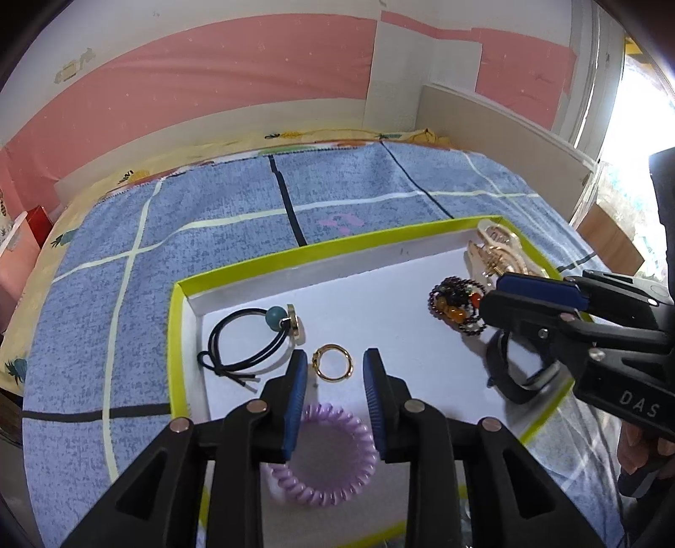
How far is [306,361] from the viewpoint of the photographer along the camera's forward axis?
0.11 meters

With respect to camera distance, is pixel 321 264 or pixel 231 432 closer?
pixel 231 432

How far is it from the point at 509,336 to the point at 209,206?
0.907ft

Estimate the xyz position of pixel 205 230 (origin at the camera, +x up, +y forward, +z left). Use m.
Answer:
(0.052, 0.206, 0.114)

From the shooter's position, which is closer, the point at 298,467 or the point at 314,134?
the point at 298,467

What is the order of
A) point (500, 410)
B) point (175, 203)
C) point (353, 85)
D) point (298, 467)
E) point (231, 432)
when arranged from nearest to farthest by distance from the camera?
point (231, 432) → point (298, 467) → point (500, 410) → point (175, 203) → point (353, 85)

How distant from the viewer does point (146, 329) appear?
14.2 centimetres

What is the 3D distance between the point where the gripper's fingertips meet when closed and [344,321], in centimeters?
3.2

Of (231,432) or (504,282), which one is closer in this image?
(231,432)

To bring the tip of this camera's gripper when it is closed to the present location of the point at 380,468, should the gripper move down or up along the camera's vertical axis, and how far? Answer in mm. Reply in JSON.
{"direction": "down", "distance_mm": 52}

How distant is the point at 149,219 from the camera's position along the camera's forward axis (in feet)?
0.72

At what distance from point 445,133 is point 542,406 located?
1.26 m

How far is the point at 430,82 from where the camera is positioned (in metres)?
0.96

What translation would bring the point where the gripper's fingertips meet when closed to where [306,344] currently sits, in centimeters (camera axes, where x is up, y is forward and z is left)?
(0.3, 1.5, 1.5)

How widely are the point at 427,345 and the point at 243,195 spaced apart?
0.21 m

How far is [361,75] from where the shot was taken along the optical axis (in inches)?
36.06

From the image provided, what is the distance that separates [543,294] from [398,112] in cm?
138.2

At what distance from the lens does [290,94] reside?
0.92 m

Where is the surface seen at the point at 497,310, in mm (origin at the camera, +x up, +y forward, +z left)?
(-11, 112, -82)

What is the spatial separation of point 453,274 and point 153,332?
0.23 metres

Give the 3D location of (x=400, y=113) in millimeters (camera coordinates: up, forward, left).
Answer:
(934, 1107, -349)

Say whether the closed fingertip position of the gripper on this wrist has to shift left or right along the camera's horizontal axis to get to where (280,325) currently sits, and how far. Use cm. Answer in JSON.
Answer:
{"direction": "left", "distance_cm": 2.9}

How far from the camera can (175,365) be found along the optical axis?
10.3 centimetres

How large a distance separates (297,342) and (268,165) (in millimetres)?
243

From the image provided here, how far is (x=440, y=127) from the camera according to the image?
1.01m

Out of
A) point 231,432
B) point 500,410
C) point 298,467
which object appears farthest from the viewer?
point 500,410

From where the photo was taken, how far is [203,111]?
844 millimetres
